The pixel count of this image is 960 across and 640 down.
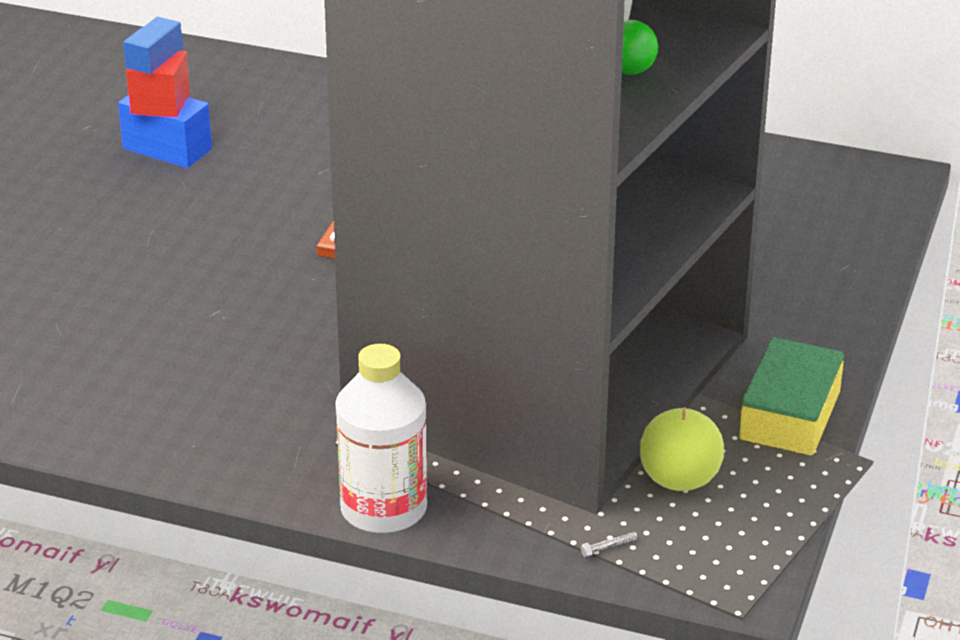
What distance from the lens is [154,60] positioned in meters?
2.093

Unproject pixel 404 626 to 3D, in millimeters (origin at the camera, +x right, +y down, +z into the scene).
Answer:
(-91, 369, 2718)

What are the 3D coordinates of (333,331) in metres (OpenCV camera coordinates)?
(-0.125, 0.010, 1.924)

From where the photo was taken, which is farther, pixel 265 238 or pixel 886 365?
pixel 265 238

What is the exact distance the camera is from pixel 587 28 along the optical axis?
1.496m

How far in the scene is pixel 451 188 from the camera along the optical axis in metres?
1.631

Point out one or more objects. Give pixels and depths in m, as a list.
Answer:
- bolt (606, 544): 1.684 m
- block (153, 45): 2.084 m

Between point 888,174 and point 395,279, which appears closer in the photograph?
point 395,279

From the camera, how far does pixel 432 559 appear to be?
5.529ft

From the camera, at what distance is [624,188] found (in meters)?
1.817

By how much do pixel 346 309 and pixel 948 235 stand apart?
0.719m

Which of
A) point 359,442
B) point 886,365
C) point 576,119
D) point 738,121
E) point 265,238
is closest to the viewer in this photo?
point 576,119

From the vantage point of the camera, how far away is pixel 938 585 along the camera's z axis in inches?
109.45

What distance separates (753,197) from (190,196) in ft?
1.852

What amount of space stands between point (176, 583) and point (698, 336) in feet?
3.576

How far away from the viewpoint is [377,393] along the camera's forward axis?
5.424ft

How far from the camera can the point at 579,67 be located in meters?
1.515

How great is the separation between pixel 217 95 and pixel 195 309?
375 mm
